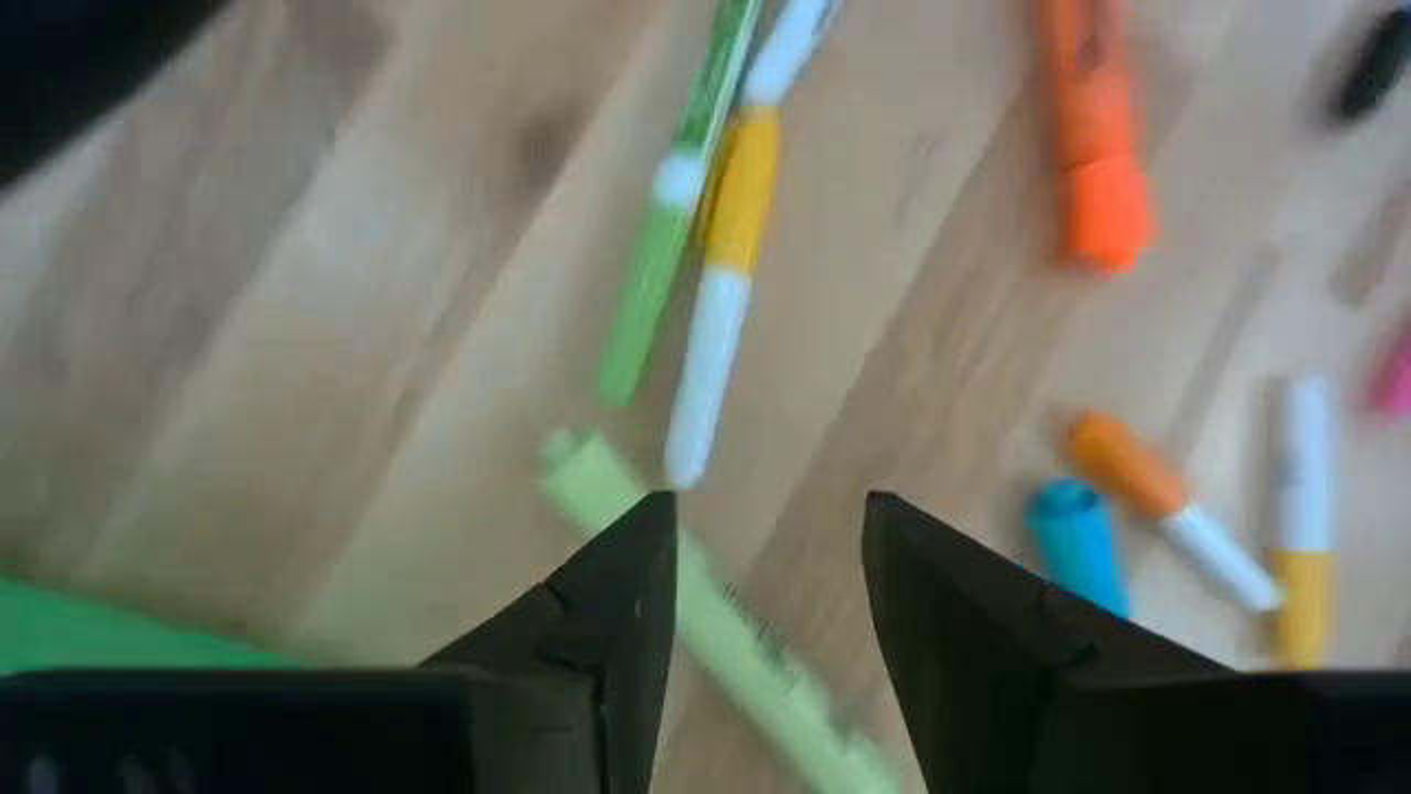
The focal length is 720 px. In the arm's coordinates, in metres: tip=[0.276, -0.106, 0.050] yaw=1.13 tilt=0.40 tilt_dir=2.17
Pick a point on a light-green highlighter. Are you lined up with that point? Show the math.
Light-green highlighter: at (695, 607)
Where the gripper would land: (696, 480)
Error right in the image ≈ -0.002 m
Error up in the image ≈ -0.029 m
Image right, in the arm's axes = (cos(yaw), sin(yaw)) = (cos(1.13), sin(1.13)) = (0.427, 0.904)
Image up, in the arm's axes = (-sin(yaw), cos(yaw)) = (-0.904, 0.427)
Move = error right · image right + error up · image up = -0.002 · (0.427, 0.904) + (-0.029) · (-0.904, 0.427) = (0.025, -0.014) m
Goal = tip + move = (0.276, -0.106) + (0.025, -0.014) = (0.301, -0.120) m
Length of the move = √(0.025² + (-0.014)²) = 0.029 m
Lined up (within 0.02 m)? 0.029 ≥ 0.02, so no
